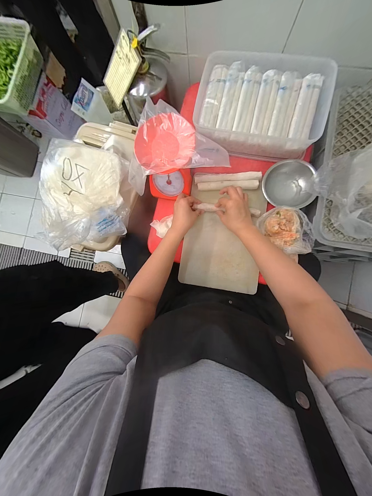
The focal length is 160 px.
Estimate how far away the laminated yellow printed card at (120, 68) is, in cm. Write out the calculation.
Edge pixels: (123, 29), (118, 108)
True span ≈ 27.2 cm
Apparent span = √((123 − 118)² + (108 − 29)²) = 79 px
Depth = focal length × true span ÷ apparent span = 160 × 27.2 ÷ 79 = 55.1 cm
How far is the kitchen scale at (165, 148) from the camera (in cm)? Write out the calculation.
Edge pixels: (163, 112), (163, 176)
True span ≈ 20.1 cm
Apparent span = 176 − 112 = 64 px
Depth = focal length × true span ÷ apparent span = 160 × 20.1 ÷ 64 = 50.2 cm
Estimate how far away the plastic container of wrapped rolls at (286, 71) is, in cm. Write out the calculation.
Edge pixels: (195, 104), (331, 104)
True span ≈ 43.7 cm
Apparent span = 331 − 195 = 136 px
Depth = focal length × true span ÷ apparent span = 160 × 43.7 ÷ 136 = 51.4 cm
